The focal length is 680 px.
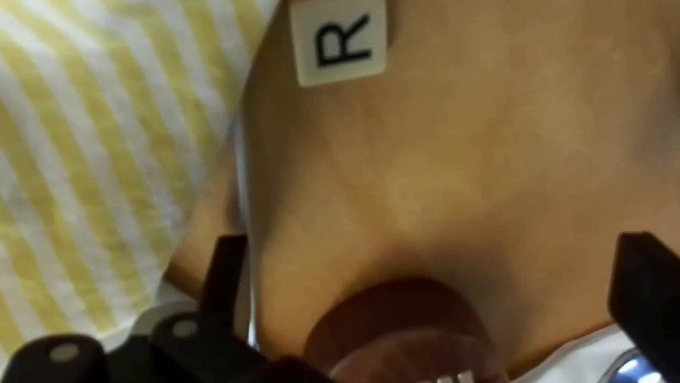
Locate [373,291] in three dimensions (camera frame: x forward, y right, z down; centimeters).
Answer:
(18.2, 0.9, 2.7)

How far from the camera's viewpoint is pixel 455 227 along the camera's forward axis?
0.178 metres

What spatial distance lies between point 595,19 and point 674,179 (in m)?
0.060

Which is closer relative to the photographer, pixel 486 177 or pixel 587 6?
pixel 587 6

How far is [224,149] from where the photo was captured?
5.78 inches

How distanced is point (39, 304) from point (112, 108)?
0.137ft

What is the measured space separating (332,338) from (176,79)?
0.088 m

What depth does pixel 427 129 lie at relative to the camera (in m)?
0.157

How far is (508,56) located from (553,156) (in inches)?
1.32

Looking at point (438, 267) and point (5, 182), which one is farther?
point (438, 267)

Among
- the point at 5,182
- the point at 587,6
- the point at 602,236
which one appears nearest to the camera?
the point at 5,182

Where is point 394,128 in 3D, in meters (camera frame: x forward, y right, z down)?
(0.155, 0.012, -0.014)

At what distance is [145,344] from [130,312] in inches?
1.15

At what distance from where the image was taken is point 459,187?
0.557ft

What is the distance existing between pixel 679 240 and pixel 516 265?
0.051m

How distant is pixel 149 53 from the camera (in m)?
0.119

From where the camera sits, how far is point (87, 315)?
13.6cm

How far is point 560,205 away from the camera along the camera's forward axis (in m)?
0.182

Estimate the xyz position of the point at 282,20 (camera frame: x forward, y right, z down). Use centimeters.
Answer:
(13.3, -1.1, -3.4)

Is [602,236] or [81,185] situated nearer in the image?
[81,185]

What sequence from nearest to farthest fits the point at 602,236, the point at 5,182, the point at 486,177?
1. the point at 5,182
2. the point at 486,177
3. the point at 602,236

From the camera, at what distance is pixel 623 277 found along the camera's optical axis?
0.161 metres

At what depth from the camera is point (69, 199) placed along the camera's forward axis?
0.127m
